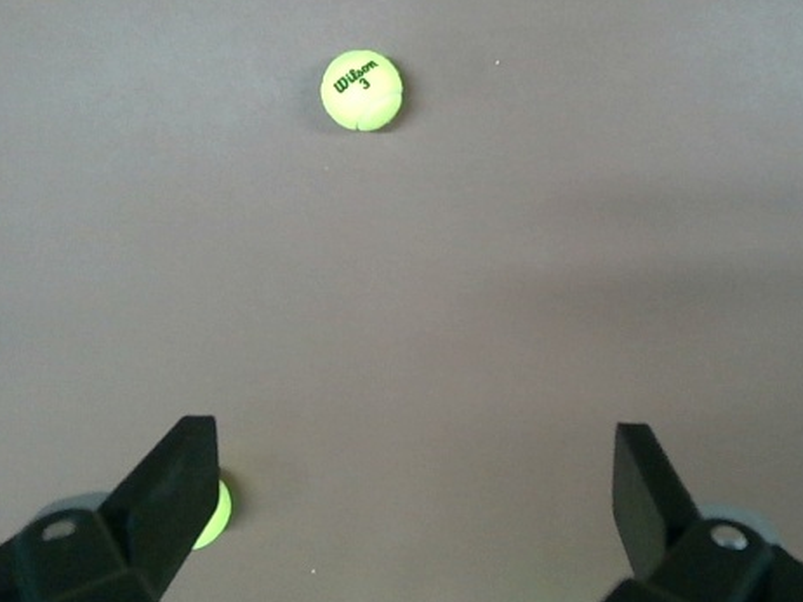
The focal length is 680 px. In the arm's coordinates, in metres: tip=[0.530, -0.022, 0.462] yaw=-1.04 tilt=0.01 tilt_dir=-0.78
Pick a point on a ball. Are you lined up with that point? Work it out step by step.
Ball: at (362, 86)
Spot straight below the gripper: (442, 230)
Offset right in the picture ≈ -0.061 m
Offset up in the picture ≈ 0.129 m
Picture right, in the arm's axes = (cos(yaw), sin(yaw)) = (cos(-1.04), sin(-1.04)) = (0.506, -0.862)
Picture up, in the arm's axes = (-sin(yaw), cos(yaw)) = (0.862, 0.506)
Move = offset right * picture right + offset up * picture up = -0.061 * (0.506, -0.862) + 0.129 * (0.862, 0.506) = (0.080, 0.118) m
Target = tip + move = (0.530, -0.022) + (0.080, 0.118) = (0.610, 0.096) m
Distance to move = sqrt(0.080^2 + 0.118^2) = 0.143 m
Lined up (within 0.02 m)? 0.143 >= 0.02, so no
